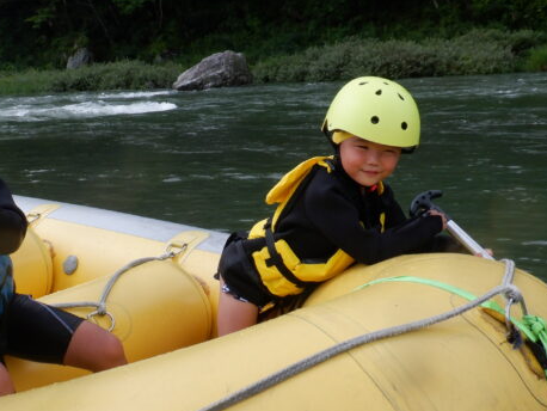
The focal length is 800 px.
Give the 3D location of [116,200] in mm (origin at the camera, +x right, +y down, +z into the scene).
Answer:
(-1311, -45, 6609)

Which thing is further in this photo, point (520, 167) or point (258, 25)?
point (258, 25)

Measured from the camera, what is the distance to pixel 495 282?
2011 mm

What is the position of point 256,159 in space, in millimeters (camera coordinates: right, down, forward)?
(-177, -457, 8051)

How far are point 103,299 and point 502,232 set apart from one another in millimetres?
3081

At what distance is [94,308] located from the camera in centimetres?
258

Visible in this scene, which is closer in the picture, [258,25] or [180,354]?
[180,354]

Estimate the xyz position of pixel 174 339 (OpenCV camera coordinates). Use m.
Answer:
(-0.34, 0.47, 2.74)

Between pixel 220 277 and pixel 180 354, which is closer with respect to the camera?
pixel 180 354

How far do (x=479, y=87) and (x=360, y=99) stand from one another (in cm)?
1124

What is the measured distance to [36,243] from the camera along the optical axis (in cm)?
328

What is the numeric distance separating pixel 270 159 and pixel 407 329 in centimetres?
632

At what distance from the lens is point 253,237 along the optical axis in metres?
2.63

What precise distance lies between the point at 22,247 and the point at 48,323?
1048 mm

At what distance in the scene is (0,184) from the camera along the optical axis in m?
1.99

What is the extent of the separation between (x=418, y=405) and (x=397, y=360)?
107 mm

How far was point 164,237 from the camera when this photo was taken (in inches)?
132

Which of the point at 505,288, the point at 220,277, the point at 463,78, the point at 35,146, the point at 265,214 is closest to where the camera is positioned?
the point at 505,288

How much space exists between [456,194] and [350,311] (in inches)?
174

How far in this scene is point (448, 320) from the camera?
71.4 inches

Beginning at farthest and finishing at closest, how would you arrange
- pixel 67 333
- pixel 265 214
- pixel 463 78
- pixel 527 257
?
pixel 463 78 → pixel 265 214 → pixel 527 257 → pixel 67 333

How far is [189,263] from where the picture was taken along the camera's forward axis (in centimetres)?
312

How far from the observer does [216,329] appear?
2.98 m
